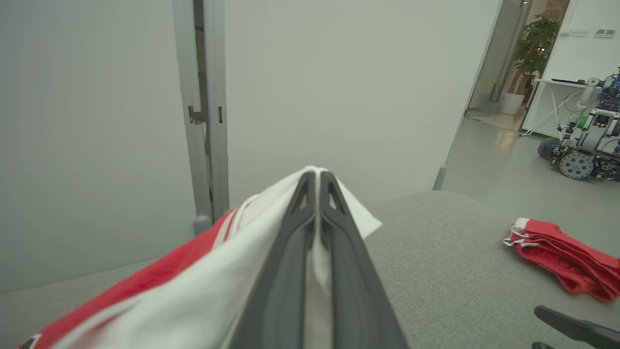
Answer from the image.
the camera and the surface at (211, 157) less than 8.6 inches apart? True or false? false
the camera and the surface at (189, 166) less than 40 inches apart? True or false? true
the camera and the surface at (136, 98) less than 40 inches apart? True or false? true
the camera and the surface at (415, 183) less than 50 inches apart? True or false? true
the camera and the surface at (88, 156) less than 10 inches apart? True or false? false
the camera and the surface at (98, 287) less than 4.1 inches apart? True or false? false
